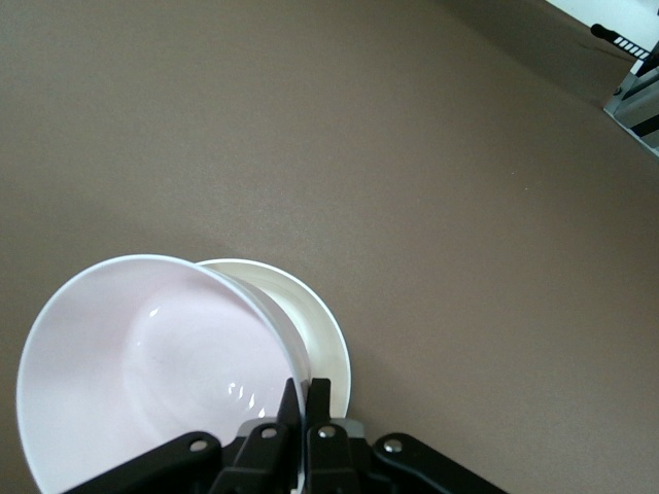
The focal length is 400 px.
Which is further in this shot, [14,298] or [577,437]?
[577,437]

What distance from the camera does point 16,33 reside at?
24.7 cm

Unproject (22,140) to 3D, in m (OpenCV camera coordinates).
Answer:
(-0.188, -0.067, 0.240)

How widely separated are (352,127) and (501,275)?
0.453ft

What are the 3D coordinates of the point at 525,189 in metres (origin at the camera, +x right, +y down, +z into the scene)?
(0.131, -0.042, 0.269)

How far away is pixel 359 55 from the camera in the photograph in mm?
268

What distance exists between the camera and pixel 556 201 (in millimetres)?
270

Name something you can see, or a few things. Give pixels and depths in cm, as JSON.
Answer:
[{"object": "white bowl", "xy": [318, 334], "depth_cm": 22.6}]

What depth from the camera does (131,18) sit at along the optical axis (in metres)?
0.256

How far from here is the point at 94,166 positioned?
24.3 cm

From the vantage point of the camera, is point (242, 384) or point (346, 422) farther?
point (242, 384)

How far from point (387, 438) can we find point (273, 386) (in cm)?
8.2

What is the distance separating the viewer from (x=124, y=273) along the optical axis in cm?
15.9

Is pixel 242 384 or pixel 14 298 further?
pixel 14 298

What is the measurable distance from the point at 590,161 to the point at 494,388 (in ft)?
0.558

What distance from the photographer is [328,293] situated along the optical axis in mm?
249

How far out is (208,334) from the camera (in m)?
0.182

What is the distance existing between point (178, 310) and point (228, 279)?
46 millimetres
